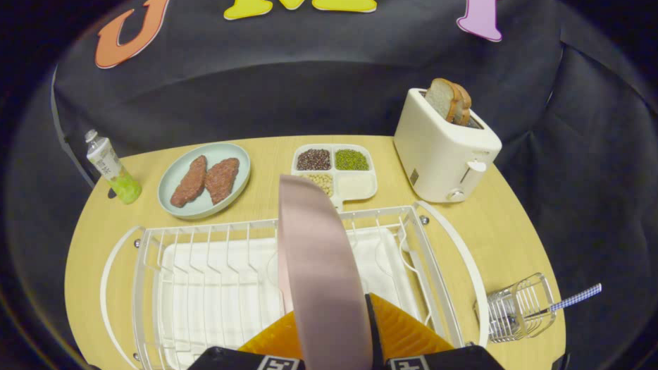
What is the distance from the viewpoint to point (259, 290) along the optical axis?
0.919ft

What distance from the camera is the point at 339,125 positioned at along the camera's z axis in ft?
2.074

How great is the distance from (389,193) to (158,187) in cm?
49.0

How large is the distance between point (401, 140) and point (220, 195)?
0.399 m

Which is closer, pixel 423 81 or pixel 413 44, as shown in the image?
pixel 413 44

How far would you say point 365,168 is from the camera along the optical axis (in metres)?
0.468

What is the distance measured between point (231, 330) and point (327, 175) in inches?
14.00

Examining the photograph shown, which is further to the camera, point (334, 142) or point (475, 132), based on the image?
point (334, 142)

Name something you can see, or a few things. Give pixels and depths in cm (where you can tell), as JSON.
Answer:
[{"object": "small wire basket", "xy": [518, 308]}, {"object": "blue-and-white checked handle", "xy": [572, 299]}, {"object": "white wire dish rack", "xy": [207, 281]}, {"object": "pink plate", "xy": [318, 281]}, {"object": "wooden table", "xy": [510, 232], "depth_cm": 35.5}, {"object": "small green bottle", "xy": [113, 167]}]

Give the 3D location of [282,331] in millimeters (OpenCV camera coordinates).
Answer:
(-26, 83, 90)

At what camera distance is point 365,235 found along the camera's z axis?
13.63 inches

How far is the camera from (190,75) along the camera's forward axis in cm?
43.3

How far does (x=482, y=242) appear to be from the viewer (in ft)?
1.126

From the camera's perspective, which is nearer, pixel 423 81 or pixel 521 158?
pixel 423 81

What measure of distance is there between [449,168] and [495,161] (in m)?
0.675

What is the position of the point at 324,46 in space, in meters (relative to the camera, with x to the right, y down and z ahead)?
(-0.020, -0.385, 0.447)

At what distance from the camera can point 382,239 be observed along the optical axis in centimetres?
34.3

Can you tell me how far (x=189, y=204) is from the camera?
39.0 cm
